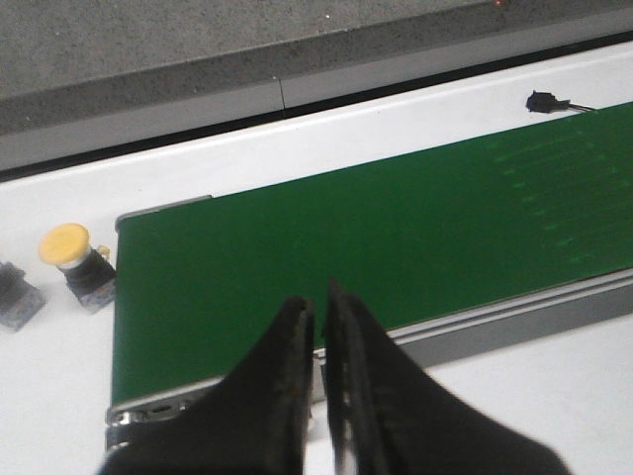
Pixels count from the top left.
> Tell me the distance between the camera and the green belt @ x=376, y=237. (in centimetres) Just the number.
35.4
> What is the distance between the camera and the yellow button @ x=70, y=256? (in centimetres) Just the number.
36.5
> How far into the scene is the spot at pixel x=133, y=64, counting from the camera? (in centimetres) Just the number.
48.6
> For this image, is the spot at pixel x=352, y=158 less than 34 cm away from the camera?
No.
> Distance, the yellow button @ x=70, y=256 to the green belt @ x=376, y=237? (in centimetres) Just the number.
22.8
